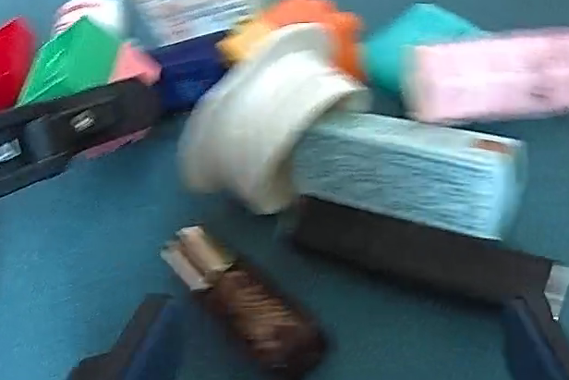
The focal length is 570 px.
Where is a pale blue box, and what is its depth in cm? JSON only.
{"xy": [406, 171], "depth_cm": 15.5}
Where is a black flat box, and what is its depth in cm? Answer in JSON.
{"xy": [428, 256], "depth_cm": 14.7}
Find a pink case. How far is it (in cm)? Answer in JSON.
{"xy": [514, 72], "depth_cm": 16.1}
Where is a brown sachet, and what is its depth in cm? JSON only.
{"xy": [252, 308], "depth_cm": 14.8}
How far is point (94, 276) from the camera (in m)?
0.19
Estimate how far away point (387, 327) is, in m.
0.15
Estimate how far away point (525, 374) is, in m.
0.10
